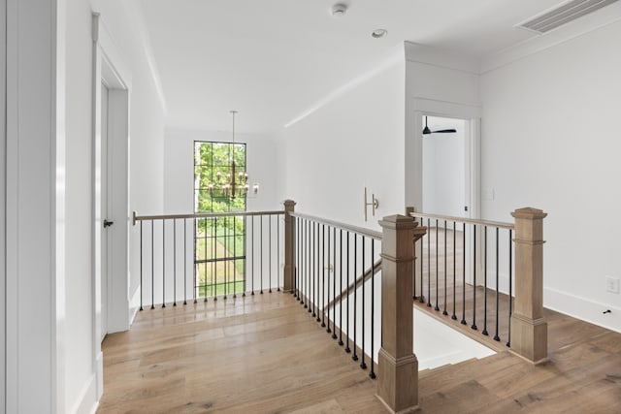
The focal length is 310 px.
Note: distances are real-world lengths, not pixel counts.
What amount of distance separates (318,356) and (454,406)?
870 mm

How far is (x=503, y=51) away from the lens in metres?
3.32

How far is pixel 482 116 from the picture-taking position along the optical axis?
3.63 m

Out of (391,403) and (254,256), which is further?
(254,256)

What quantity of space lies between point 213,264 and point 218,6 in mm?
6615

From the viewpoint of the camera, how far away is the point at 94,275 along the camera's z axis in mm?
1701

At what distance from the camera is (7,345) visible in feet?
3.80

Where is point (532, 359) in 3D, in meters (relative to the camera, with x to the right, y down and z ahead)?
(1.44, 0.99, 2.04)

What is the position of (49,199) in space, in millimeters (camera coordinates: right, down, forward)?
(-973, -29, 1175)

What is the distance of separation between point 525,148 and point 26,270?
3925 mm

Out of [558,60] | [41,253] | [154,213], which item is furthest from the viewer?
[154,213]

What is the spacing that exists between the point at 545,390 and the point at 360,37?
3.08 meters

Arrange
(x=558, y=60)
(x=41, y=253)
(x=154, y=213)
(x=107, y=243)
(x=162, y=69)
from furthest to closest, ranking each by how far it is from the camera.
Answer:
(x=154, y=213) → (x=162, y=69) → (x=558, y=60) → (x=107, y=243) → (x=41, y=253)

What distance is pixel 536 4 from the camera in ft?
8.14

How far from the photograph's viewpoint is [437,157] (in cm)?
788

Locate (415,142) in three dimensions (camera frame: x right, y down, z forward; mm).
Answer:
(1109, -685, 3312)

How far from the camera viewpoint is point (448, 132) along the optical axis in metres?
6.90

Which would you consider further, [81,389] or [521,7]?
[521,7]

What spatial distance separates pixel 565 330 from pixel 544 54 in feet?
8.26

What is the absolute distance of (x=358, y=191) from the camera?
168 inches

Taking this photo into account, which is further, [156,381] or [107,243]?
[107,243]

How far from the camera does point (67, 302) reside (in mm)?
1382

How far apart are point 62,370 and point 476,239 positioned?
3768 millimetres
